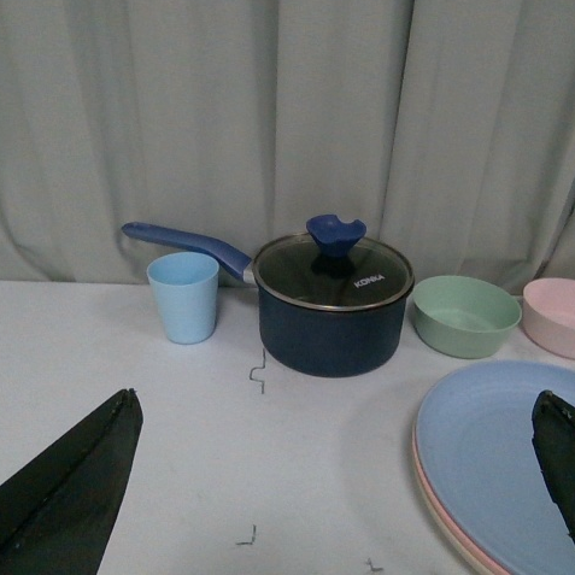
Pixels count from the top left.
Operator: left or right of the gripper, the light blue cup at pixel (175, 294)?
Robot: left
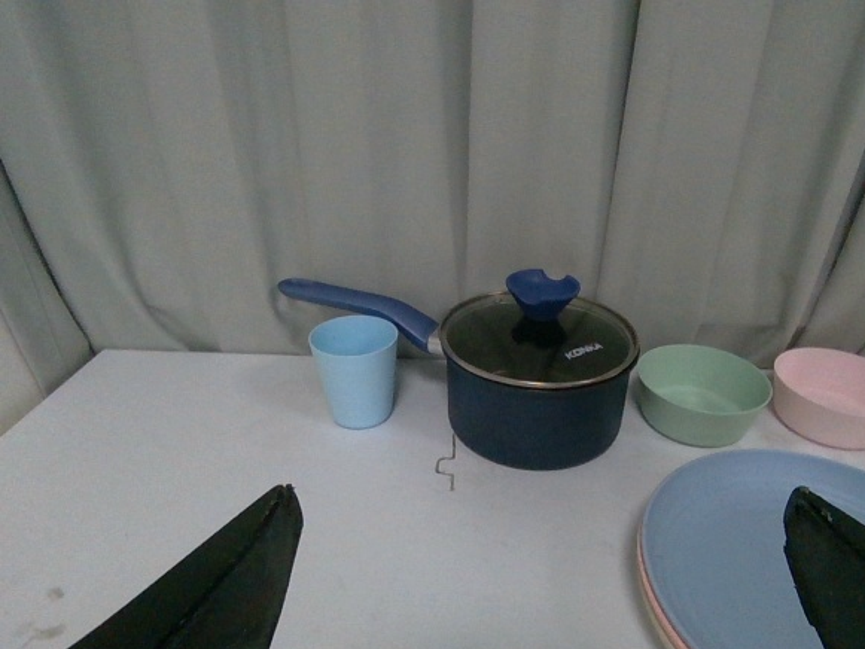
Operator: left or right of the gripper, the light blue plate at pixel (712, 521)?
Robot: right
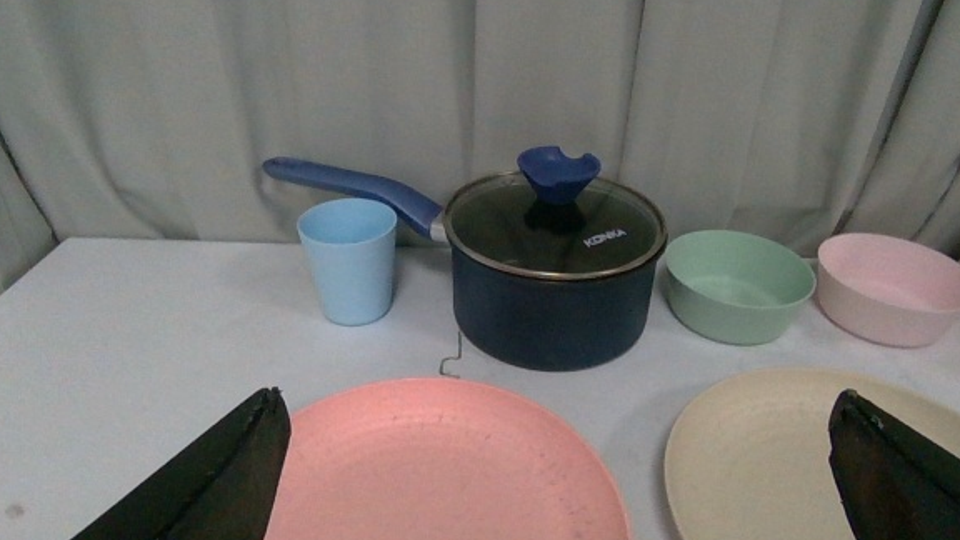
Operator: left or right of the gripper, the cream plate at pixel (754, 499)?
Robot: right
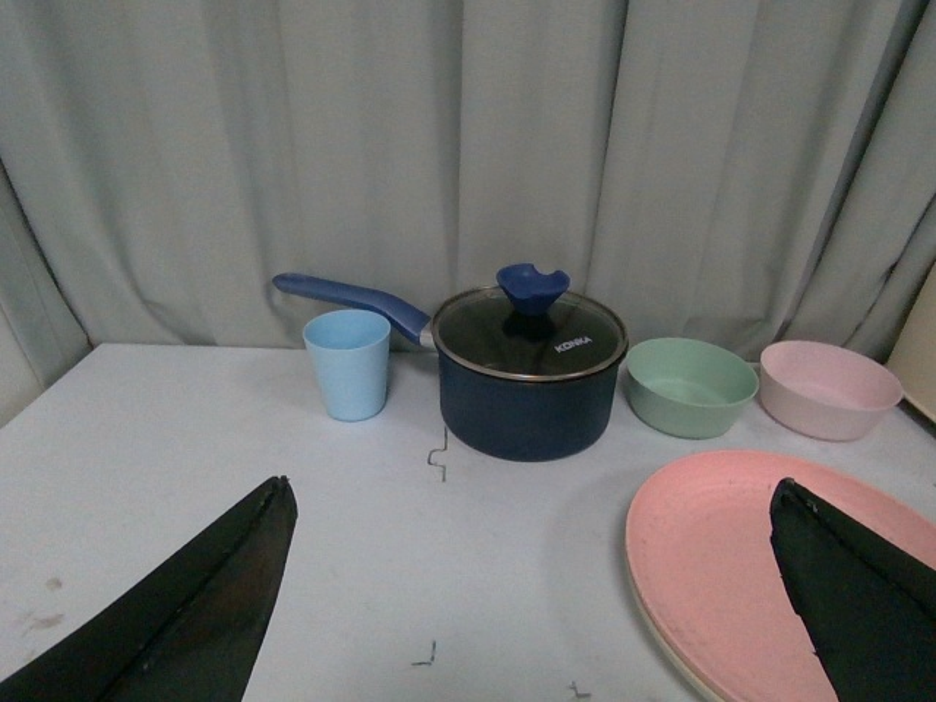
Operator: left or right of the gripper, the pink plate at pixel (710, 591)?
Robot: right
